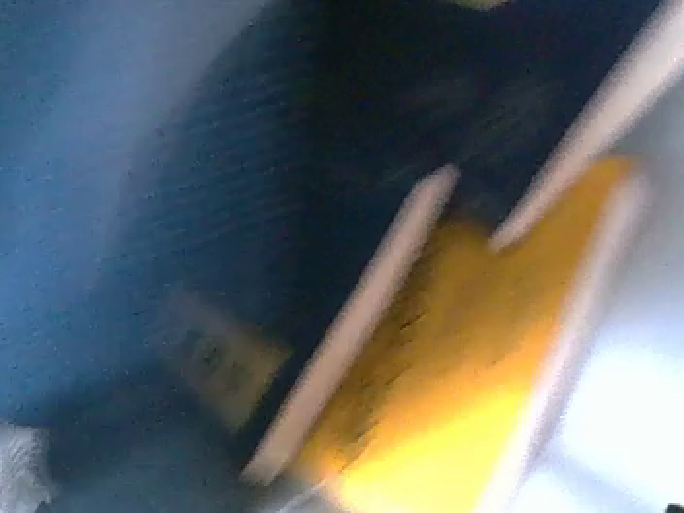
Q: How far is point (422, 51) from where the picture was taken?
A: approximately 330 millimetres
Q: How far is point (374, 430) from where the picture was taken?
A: approximately 274 millimetres
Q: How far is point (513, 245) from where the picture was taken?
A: approximately 274 millimetres
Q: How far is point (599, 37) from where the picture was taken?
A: approximately 282 millimetres
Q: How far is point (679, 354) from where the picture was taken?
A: approximately 278 millimetres
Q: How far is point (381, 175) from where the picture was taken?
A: approximately 305 millimetres
